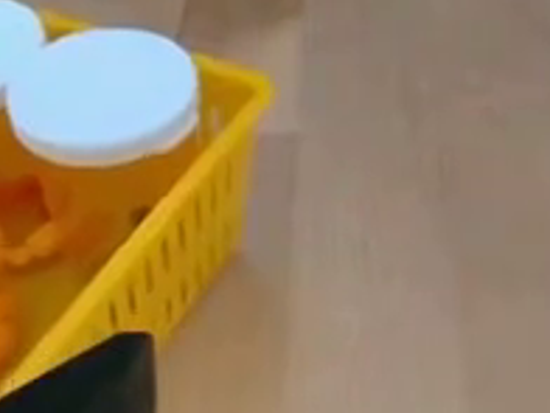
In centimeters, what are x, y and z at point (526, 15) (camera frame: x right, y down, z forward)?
(9.4, -7.1, 33.9)

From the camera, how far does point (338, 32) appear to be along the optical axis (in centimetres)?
34.0

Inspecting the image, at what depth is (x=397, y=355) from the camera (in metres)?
0.238

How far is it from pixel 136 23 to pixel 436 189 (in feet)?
0.475

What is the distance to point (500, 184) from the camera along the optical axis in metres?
0.278

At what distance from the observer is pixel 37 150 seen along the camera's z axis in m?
0.207

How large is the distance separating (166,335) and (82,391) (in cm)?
15.3

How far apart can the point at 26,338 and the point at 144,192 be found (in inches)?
2.32

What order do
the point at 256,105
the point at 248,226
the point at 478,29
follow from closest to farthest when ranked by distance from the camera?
the point at 256,105 → the point at 248,226 → the point at 478,29

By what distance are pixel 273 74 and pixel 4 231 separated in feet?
0.389

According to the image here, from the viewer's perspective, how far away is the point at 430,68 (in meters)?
0.321

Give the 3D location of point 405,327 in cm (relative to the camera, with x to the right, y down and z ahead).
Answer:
(3.5, 3.2, 24.4)

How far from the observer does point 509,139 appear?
292 mm

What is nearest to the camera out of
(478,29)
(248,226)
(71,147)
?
(71,147)

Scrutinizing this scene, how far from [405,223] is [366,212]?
0.041 feet

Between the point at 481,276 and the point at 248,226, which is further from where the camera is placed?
the point at 248,226

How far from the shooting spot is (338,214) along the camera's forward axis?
0.274m

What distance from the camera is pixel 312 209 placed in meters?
0.277

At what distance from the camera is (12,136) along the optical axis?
0.230 metres

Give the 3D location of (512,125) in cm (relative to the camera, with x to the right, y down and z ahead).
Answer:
(7.8, -2.7, 29.7)

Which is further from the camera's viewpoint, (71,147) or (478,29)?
(478,29)

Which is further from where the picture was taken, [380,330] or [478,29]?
[478,29]

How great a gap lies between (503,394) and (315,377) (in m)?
0.048
